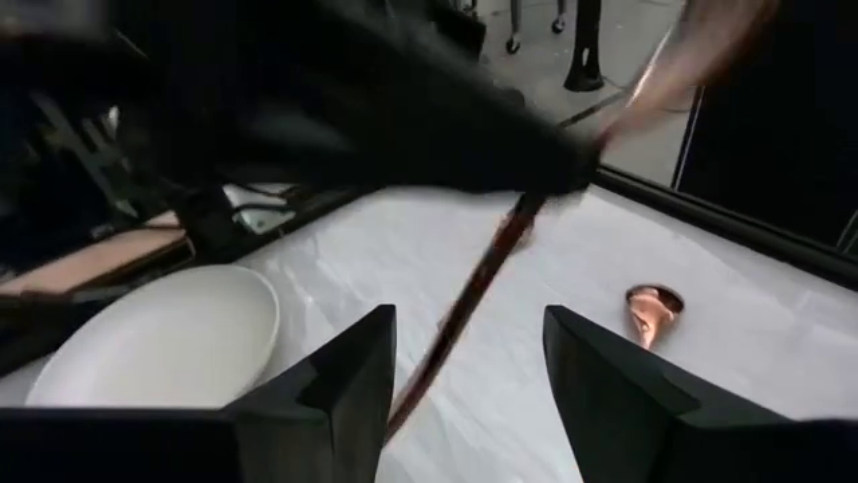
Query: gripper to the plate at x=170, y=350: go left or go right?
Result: Left.
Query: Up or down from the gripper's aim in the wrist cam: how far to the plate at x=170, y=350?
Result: Down 6.5 in.
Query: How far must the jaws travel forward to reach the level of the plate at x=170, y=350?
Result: 8.7 in.
